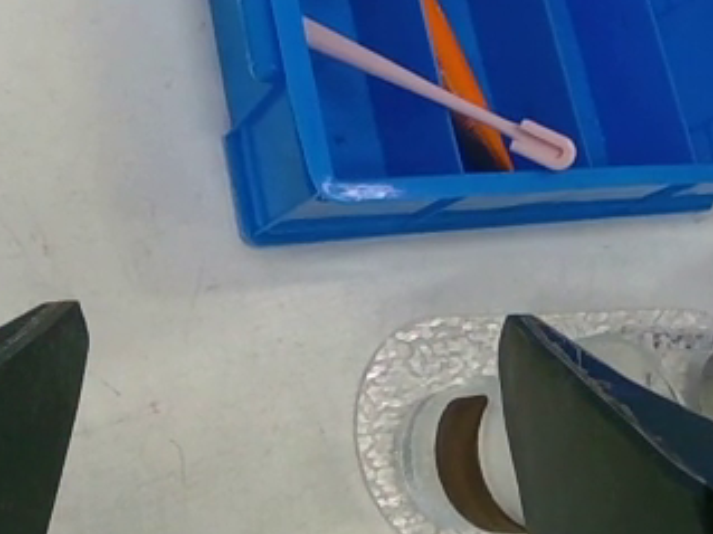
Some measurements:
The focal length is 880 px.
Query: Give me the depth of pixel column 302, row 119.
Result: 33.8 centimeters
Query: Does the camera see pixel column 314, row 450 at a greater distance than pixel column 595, row 423? Return a boolean.
Result: true
Query: Depth-wise, pixel column 436, row 202 or pixel column 687, row 461: which comes first?
Result: pixel column 687, row 461
Query: What's the distance to pixel column 137, row 249 from the camera position?
Result: 38.0 centimeters
Query: Please determine how far apart pixel column 436, row 202 and pixel column 273, row 517 are.
Result: 15.3 centimeters
Query: what depth is pixel column 273, row 517 at
Result: 38.4 centimeters
